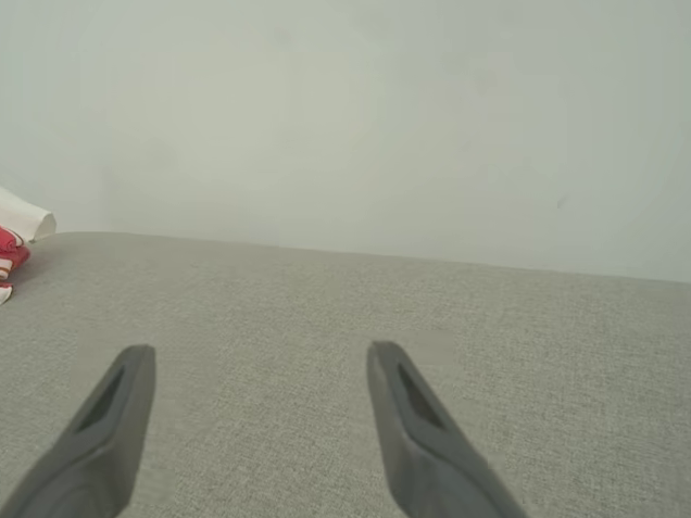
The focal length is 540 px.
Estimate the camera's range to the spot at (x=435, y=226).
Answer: 58.3 centimeters.
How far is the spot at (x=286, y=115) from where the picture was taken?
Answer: 60.2 centimeters.
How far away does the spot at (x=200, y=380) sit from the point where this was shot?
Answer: 27.7 centimeters.
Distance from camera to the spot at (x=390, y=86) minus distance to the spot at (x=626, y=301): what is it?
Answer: 22.2 centimeters.
